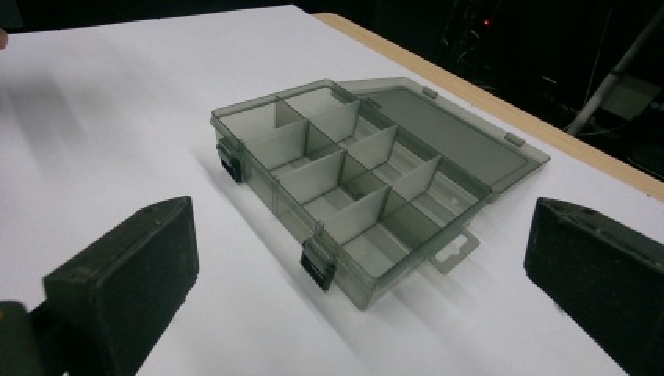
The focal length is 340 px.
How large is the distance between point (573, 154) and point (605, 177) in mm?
45

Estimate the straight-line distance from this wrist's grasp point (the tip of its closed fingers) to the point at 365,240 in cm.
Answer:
14.6

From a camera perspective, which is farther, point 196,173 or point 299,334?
point 196,173

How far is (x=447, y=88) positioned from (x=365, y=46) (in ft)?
0.492

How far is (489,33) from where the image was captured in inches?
69.14

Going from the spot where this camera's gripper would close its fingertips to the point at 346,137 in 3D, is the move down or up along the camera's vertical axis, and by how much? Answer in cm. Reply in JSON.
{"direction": "up", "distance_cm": 6.0}

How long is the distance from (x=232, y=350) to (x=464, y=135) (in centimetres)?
30.6

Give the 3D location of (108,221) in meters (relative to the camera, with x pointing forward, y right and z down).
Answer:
(0.241, -0.158, 0.024)

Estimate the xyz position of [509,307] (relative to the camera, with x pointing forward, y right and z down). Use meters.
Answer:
(0.229, 0.121, 0.081)

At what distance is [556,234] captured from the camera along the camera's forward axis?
75mm

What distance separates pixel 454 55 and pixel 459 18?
0.626ft

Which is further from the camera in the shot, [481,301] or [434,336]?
[481,301]

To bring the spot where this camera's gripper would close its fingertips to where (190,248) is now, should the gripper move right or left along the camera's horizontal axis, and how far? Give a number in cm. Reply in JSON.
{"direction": "left", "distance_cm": 4.4}

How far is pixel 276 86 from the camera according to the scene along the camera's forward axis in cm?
40.8

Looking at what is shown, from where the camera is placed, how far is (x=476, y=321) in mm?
219

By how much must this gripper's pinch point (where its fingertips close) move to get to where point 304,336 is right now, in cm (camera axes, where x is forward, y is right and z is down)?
(8.7, -2.4, 7.9)

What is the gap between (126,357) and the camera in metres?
0.060

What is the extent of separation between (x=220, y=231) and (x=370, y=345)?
0.424 feet

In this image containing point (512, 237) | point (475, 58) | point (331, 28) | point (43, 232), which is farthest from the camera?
point (475, 58)

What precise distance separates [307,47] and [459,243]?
38.3cm

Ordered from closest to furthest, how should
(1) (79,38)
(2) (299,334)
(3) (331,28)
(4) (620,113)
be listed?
(2) (299,334)
(1) (79,38)
(3) (331,28)
(4) (620,113)

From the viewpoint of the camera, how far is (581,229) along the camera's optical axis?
70mm

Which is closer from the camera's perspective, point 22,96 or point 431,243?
point 431,243

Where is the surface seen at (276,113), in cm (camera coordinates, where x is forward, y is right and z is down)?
(32.3, -5.2, -7.1)

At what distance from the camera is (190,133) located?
1.059ft

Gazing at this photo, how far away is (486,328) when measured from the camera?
0.216 metres

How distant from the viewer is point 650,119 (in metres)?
0.897
